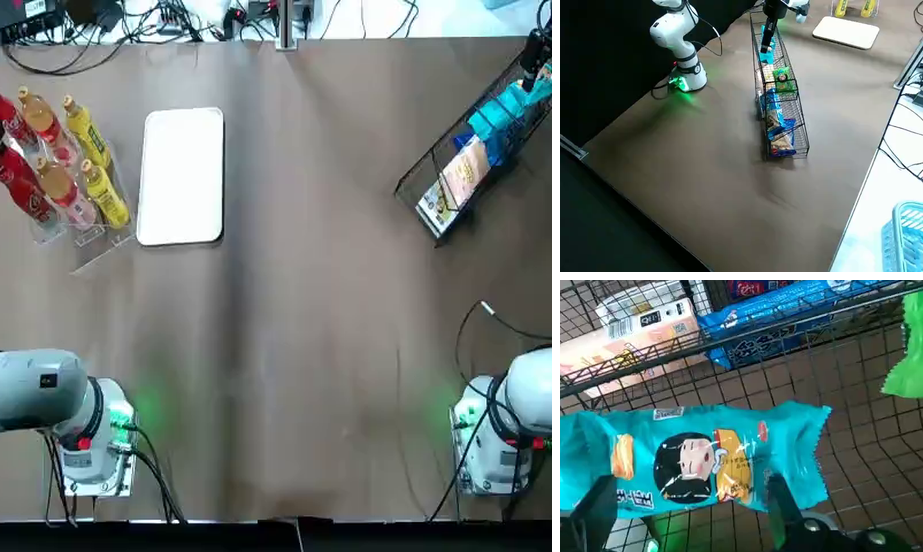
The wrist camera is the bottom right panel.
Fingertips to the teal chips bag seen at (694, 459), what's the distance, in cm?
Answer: 2.0 cm
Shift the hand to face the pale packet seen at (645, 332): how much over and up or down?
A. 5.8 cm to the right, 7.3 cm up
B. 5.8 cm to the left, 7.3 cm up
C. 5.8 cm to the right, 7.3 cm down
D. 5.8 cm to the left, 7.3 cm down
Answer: B. 5.8 cm to the left, 7.3 cm up
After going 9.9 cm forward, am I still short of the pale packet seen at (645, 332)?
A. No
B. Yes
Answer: B. Yes
